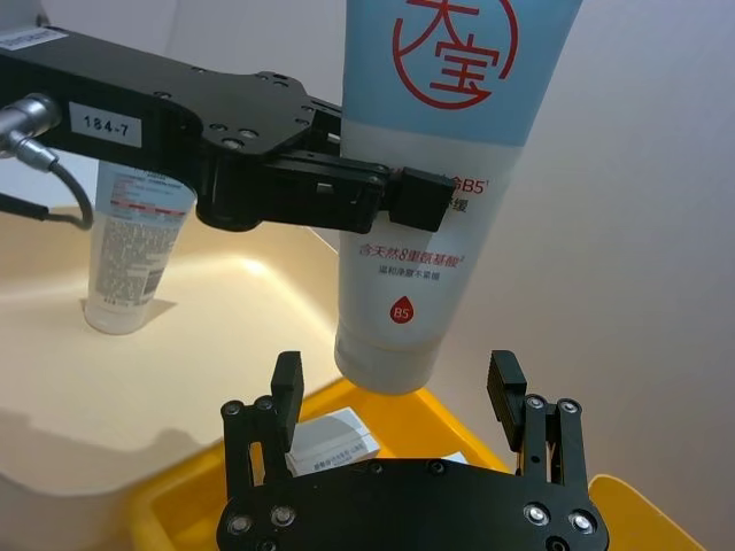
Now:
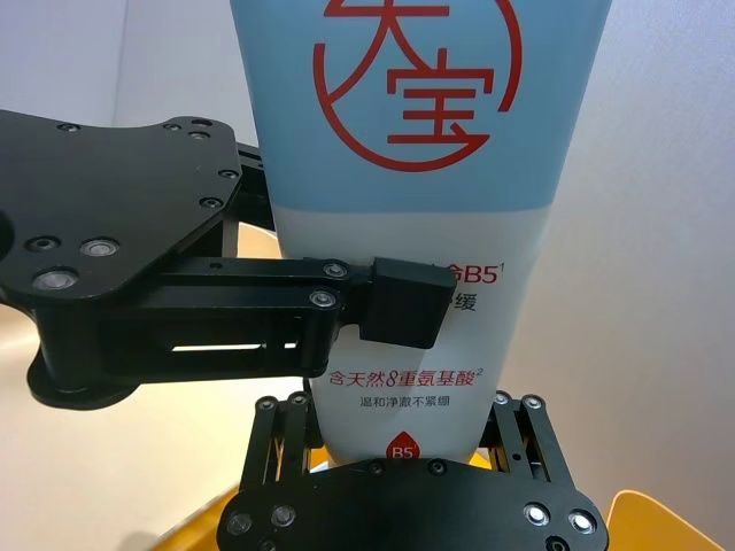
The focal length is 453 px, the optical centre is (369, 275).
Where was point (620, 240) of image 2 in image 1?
[623, 245]
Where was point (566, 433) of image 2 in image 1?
hidden
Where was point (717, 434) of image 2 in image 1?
[697, 434]
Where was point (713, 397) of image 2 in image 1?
[697, 399]
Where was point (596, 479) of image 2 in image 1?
hidden
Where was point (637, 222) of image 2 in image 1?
[641, 229]
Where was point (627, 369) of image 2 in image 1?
[619, 367]
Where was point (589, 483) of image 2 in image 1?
hidden
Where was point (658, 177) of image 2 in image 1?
[663, 189]
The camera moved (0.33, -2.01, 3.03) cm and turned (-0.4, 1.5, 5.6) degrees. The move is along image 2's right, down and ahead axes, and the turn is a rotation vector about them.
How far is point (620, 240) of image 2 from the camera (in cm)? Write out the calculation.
Same point in image 1: (623, 245)
Lens distortion: small
Corrected for the turn = (623, 245) rotated by (0.4, -1.5, -5.6) degrees = (604, 219)
Disparity in y = 219 - 240 = -21 px
Pixels from centre = 219 - 275 = -56 px
Depth = (focal length * move down - pixels from centre * move ahead) / disparity = (453 * (-2.01) - (-56) * 3.03) / (-21) = (-910.53 - (-169.68)) / (-21) = -740.85 / (-21) = 35.3 cm
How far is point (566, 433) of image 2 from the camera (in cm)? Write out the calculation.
Same point in image 1: hidden, so can't triangulate
Depth ~ 40.2 cm
